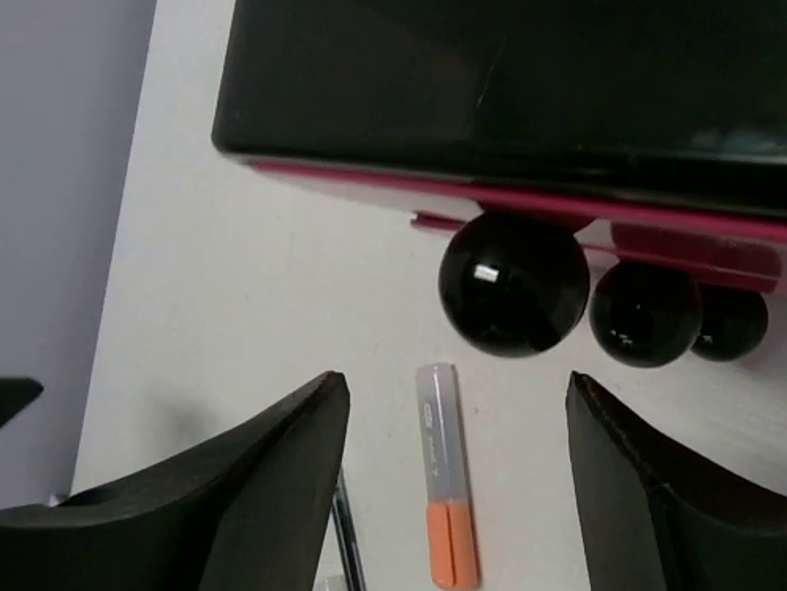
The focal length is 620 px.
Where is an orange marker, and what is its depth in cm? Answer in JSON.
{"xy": [448, 504], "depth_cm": 32.0}
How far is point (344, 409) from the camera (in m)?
0.147
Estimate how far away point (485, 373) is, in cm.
32.8
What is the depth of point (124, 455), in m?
0.643
